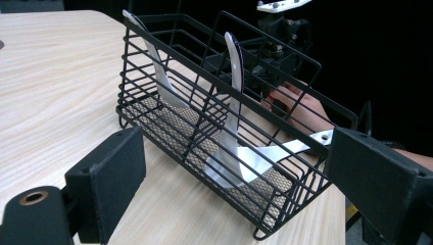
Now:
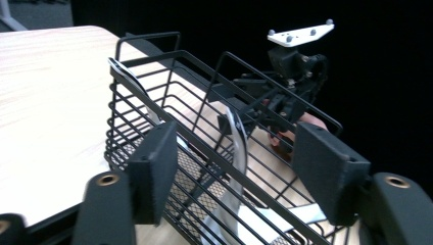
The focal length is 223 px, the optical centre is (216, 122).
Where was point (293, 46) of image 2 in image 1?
[279, 11]
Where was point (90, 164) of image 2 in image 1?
[100, 123]
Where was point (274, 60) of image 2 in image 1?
[263, 28]
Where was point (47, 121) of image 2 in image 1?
[59, 88]
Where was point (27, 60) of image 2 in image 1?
[34, 38]
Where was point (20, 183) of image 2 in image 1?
[43, 134]
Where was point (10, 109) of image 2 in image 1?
[25, 77]
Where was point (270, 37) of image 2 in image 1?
[259, 7]
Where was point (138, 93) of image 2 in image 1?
[149, 37]
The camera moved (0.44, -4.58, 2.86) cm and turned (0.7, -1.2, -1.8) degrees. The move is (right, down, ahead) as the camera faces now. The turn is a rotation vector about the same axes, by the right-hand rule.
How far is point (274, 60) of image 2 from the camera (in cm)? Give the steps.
Same point in image 1: (263, 28)
Lens distortion: small
Corrected for the turn = (263, 28) rotated by (-0.7, 1.2, 1.8) degrees = (271, 32)
Disparity in y = 32 - 60 = -28 px
Pixels from centre = 32 - 122 = -90 px
Depth = (focal length × move down - pixels from centre × move ahead) / disparity = (223 × (-4.58) - (-90) × 2.86) / (-28) = (-1021.34 - (-257.4)) / (-28) = -763.94 / (-28) = 27.3 cm
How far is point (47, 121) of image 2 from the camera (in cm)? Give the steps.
Same point in image 1: (59, 88)
Lens distortion: small
Corrected for the turn = (59, 88) rotated by (-0.7, 1.2, 1.8) degrees = (67, 86)
Disparity in y = 86 - 121 = -35 px
Pixels from centre = 86 - 122 = -36 px
Depth = (focal length × move down - pixels from centre × move ahead) / disparity = (223 × (-4.58) - (-36) × 2.86) / (-35) = (-1021.34 - (-102.96)) / (-35) = -918.38 / (-35) = 26.2 cm
